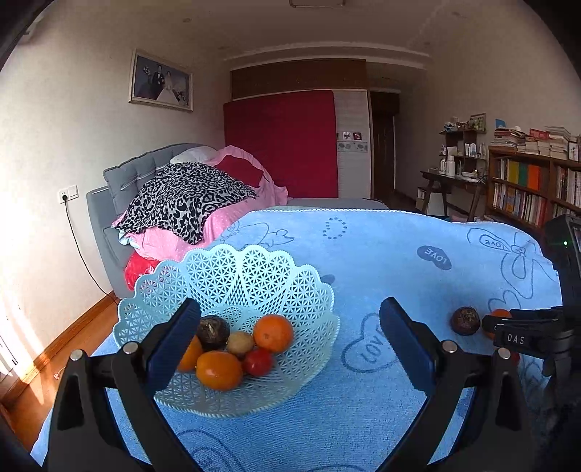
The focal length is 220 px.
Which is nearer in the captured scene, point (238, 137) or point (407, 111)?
point (238, 137)

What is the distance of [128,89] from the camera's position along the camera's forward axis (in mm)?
1295

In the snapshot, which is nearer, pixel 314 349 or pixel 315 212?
pixel 314 349

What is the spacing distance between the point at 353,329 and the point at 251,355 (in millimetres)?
113

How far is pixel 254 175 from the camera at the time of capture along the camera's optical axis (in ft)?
6.60

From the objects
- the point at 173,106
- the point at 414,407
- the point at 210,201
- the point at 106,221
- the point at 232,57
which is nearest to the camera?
the point at 414,407

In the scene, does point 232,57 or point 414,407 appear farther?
point 232,57

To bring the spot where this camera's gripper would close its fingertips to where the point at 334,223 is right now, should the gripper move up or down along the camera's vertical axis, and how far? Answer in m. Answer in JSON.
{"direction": "up", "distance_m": 0.065}

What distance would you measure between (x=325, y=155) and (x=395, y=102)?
2838mm

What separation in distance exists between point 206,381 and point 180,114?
9.323 ft

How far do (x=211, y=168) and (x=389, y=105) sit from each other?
15.436ft

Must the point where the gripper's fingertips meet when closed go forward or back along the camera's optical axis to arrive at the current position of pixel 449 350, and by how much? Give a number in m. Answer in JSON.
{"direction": "back", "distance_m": 0.071}

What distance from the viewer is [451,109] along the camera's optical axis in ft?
6.82

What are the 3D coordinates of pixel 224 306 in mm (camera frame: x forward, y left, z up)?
(257, 78, -83)

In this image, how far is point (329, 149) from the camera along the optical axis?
3217mm

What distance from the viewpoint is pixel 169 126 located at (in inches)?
79.13

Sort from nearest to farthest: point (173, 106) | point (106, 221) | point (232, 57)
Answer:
point (106, 221)
point (173, 106)
point (232, 57)

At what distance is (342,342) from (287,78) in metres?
4.00

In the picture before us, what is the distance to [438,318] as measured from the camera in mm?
211

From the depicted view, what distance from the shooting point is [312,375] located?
132 millimetres

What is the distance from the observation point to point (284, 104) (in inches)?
122.21

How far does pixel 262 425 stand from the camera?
0.13 m

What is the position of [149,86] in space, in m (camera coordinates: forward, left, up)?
(1.519, 1.398, 1.524)

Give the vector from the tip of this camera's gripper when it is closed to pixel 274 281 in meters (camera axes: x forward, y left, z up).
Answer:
(0.138, 0.017, -0.018)

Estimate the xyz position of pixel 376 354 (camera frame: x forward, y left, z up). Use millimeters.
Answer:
(187, -86, -115)

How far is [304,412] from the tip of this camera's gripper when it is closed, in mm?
106

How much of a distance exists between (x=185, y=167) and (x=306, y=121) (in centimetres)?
237.1
